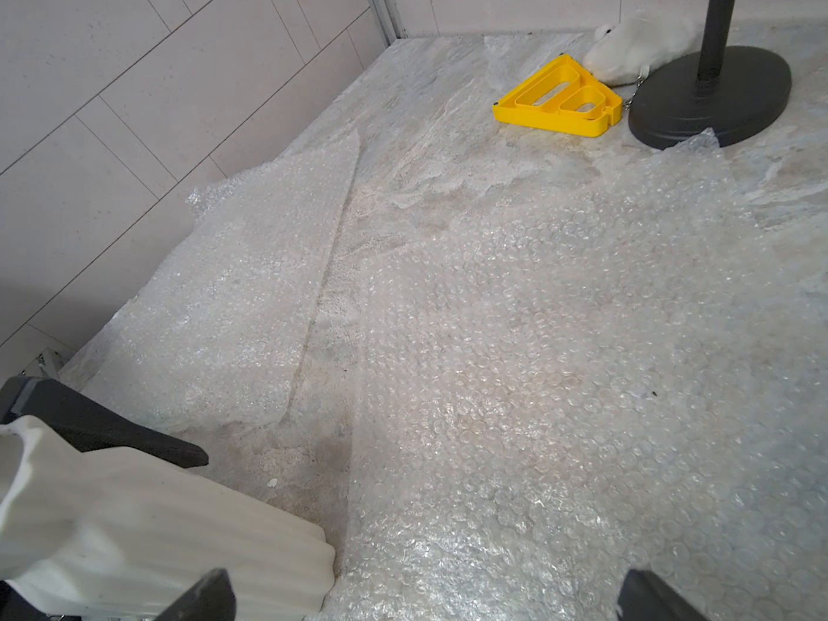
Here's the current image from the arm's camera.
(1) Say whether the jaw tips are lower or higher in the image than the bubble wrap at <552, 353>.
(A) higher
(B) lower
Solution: (B) lower
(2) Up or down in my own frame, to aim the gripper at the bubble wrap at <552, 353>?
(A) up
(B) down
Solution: (B) down
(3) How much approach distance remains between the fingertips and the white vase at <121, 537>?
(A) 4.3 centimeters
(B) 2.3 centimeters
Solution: (A) 4.3 centimeters
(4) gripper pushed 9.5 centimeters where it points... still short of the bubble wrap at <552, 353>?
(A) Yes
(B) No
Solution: (A) Yes
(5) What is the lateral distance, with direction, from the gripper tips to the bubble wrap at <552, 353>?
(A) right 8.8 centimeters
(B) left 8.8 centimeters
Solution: (A) right 8.8 centimeters
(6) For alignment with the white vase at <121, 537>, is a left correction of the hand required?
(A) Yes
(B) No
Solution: (A) Yes
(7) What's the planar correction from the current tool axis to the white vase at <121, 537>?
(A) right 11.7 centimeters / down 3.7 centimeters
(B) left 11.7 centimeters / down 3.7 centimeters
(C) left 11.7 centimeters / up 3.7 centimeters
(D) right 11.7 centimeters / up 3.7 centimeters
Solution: (B) left 11.7 centimeters / down 3.7 centimeters
